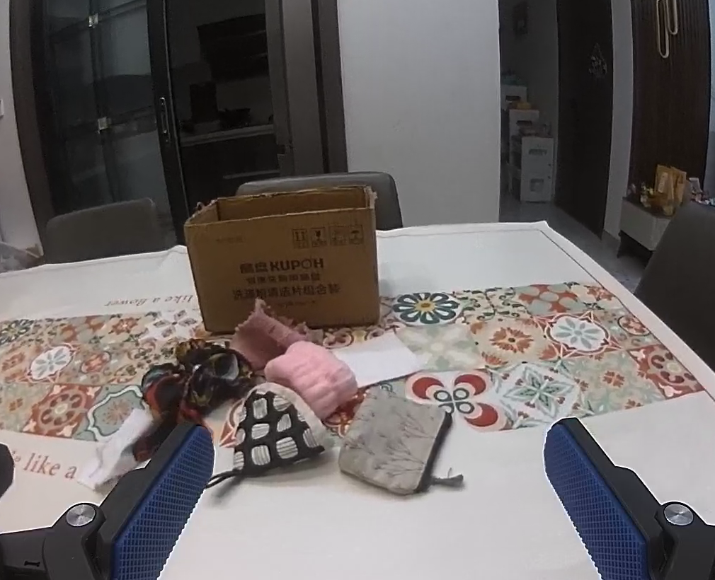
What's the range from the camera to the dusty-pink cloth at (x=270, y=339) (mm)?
Roughly 457 mm
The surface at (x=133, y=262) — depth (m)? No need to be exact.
Roughly 0.85 m
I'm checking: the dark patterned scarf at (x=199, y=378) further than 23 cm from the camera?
Yes
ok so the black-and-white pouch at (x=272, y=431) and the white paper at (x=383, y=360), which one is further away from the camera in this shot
The white paper
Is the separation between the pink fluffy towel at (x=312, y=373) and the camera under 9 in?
No
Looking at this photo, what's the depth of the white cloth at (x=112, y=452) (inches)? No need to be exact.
Roughly 14 in
